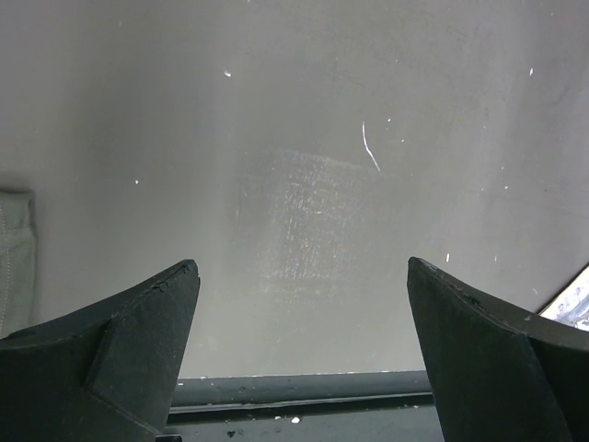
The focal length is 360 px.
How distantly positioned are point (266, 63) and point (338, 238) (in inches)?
5.62

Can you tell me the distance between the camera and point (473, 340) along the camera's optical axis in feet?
0.30

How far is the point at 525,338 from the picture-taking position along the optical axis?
0.07 metres

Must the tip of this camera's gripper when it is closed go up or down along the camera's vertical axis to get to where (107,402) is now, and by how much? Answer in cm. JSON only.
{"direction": "down", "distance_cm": 2.2}

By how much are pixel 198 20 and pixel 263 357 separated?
252mm

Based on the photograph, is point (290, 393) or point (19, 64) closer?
point (19, 64)

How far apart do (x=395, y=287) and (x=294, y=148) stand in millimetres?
157

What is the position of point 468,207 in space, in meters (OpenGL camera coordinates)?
(0.159, 0.013, -0.335)

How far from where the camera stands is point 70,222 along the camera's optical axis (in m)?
0.23

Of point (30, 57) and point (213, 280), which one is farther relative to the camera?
point (213, 280)

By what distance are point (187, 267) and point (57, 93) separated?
157mm

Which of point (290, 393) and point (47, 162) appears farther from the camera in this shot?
point (290, 393)

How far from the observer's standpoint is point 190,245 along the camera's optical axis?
0.26 metres

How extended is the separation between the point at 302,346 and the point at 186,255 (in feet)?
0.42

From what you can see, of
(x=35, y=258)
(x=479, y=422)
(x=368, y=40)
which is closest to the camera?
(x=479, y=422)

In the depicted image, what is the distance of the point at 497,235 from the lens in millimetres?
354

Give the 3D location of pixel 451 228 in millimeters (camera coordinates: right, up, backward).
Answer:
(141, -7, -333)

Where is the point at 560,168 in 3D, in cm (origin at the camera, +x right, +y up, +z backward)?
(26.9, 5.4, -36.6)

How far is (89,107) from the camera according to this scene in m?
0.22

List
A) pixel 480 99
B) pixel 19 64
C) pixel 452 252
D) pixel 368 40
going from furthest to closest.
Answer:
pixel 452 252 > pixel 480 99 > pixel 368 40 > pixel 19 64

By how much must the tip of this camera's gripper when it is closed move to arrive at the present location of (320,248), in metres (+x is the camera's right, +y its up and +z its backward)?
(0.016, -0.002, -0.142)

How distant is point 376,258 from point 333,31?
182mm

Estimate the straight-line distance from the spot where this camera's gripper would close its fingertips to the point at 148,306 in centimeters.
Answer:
6.5

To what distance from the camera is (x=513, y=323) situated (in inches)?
3.16

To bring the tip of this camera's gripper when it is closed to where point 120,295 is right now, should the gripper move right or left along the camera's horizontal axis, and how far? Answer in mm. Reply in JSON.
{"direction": "left", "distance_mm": 53}

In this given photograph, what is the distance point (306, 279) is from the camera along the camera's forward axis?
29.4 cm

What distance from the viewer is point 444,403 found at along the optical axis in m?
0.11
